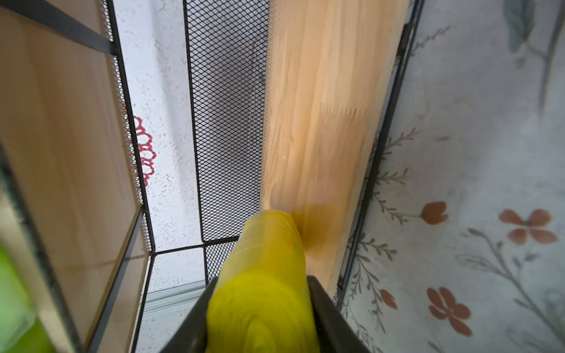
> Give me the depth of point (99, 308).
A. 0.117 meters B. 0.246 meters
A.
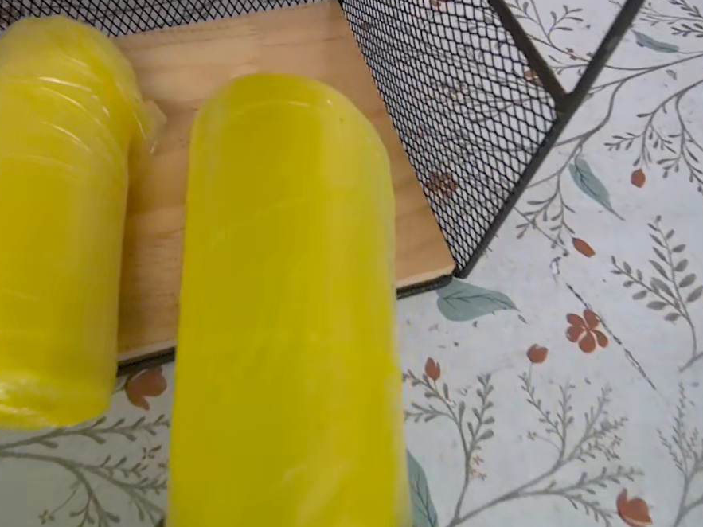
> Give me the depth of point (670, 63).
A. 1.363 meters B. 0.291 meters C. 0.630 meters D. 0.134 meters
B.
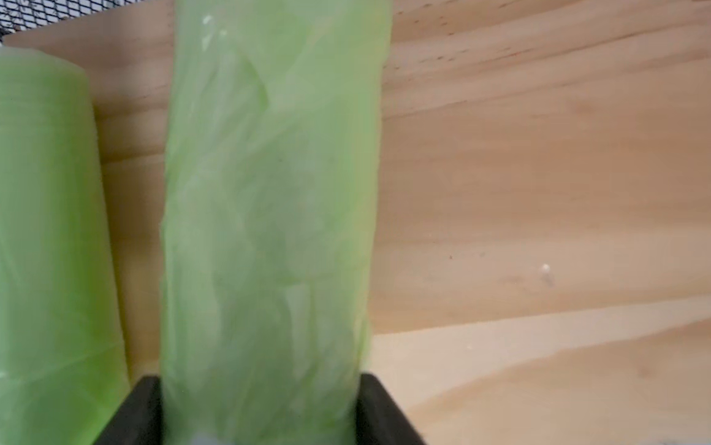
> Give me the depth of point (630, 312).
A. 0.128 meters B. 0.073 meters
A.
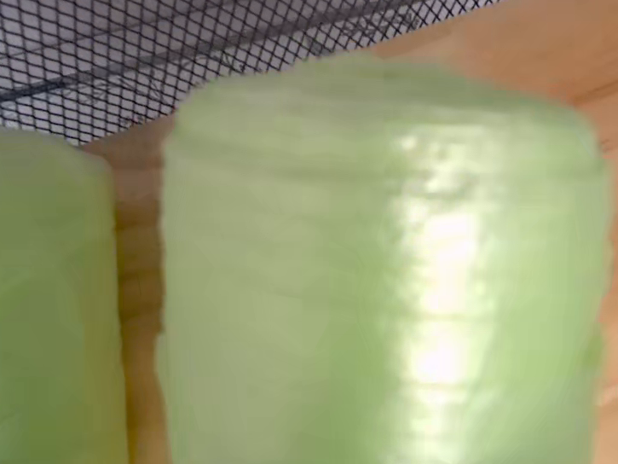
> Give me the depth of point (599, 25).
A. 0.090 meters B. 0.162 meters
B.
